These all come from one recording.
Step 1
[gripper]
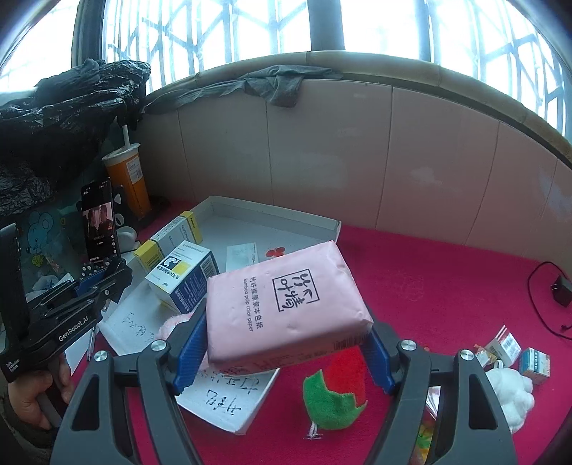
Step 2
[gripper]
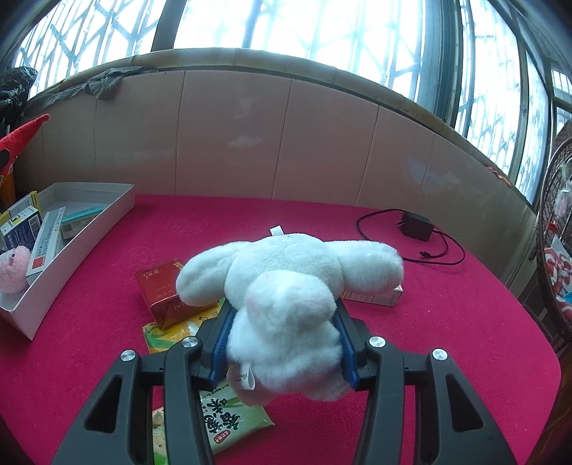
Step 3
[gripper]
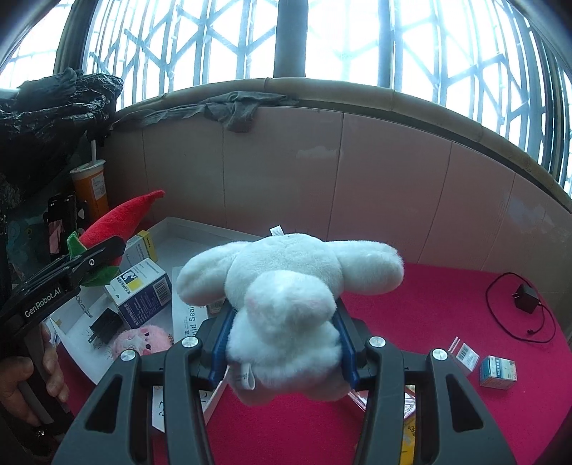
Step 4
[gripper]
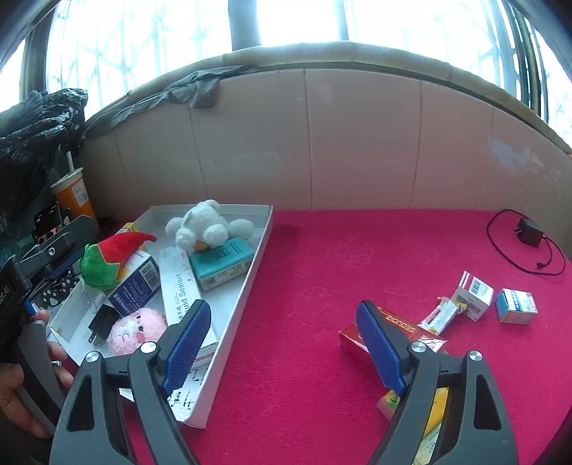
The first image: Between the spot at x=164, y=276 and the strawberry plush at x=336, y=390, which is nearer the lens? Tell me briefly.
The strawberry plush at x=336, y=390 is in front.
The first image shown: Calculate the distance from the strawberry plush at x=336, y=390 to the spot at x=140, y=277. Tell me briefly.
My estimate is 30.2 cm.
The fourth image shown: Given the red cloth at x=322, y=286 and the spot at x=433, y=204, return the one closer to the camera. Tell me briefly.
The closer one is the red cloth at x=322, y=286.
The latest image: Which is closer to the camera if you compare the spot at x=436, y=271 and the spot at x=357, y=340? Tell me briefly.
The spot at x=357, y=340 sits closer.
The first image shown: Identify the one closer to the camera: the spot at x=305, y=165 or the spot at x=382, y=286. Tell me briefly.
The spot at x=382, y=286 is the nearer one.
